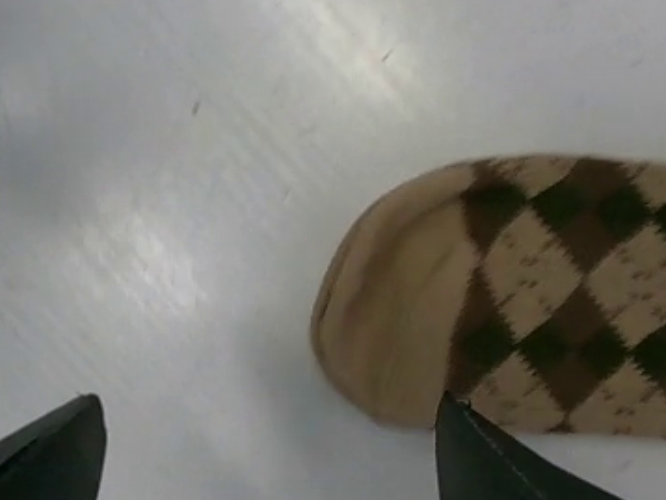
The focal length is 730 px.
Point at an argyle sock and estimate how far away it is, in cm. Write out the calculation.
Position in the image: (581, 294)
Endpoints: (591, 433), (595, 159)
Size in the image = sqrt((595 - 591)**2 + (433 - 159)**2) = 274 px
True size ~ 7.7 cm
Depth = focal length * true size / size in the image = 730 * 7.7 / 274 = 20.5 cm
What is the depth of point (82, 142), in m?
0.220
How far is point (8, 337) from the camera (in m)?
0.231
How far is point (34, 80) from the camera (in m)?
0.219
